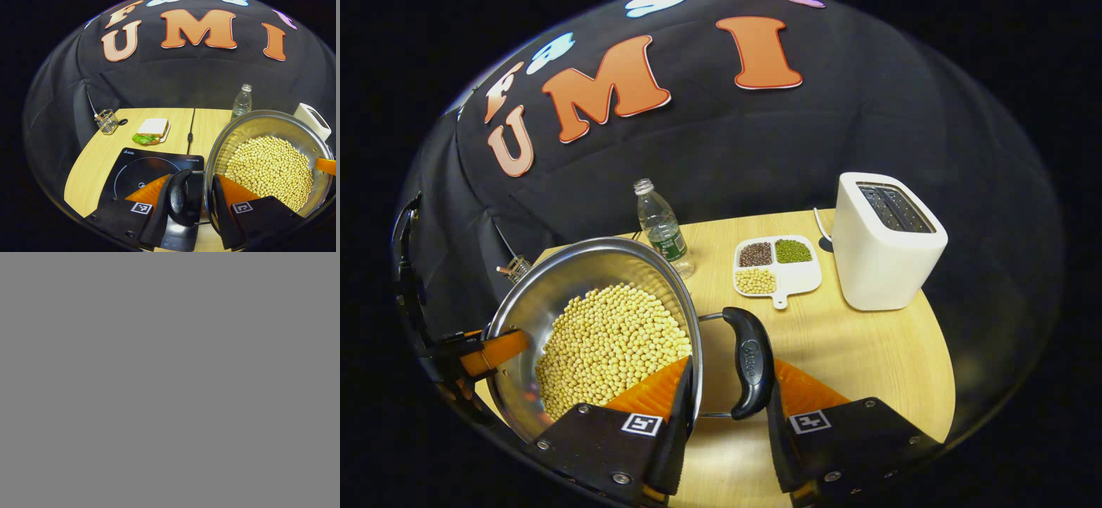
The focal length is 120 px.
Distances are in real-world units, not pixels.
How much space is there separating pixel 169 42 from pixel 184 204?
1.957ft

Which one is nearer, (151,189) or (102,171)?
(151,189)

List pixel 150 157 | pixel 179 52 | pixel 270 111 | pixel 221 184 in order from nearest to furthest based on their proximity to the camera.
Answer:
pixel 221 184 → pixel 270 111 → pixel 150 157 → pixel 179 52

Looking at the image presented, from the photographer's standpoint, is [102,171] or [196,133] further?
[196,133]

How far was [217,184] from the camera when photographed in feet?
0.32

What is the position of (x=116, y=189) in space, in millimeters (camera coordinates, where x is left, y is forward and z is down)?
(141, 219, 176)

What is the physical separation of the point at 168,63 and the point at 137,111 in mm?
350

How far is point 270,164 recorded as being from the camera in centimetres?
13.2

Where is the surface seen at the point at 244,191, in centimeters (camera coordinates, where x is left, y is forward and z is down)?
(-6.9, 7.2, 7.4)

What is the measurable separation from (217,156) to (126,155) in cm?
27.4

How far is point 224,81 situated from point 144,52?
17.89 inches

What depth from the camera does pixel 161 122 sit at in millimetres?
458

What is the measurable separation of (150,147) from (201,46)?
0.53 meters

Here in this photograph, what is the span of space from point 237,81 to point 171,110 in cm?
39.5

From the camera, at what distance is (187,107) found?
0.64 meters

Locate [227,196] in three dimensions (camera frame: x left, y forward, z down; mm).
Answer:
(-50, 72, 74)

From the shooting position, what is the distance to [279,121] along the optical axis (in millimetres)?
145

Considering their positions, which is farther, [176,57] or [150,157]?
[176,57]

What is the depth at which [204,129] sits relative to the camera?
1.430 ft

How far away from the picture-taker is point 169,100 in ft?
2.11

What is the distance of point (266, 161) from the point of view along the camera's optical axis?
0.457ft

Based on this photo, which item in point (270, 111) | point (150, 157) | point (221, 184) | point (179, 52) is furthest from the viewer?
point (179, 52)

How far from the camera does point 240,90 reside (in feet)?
1.56
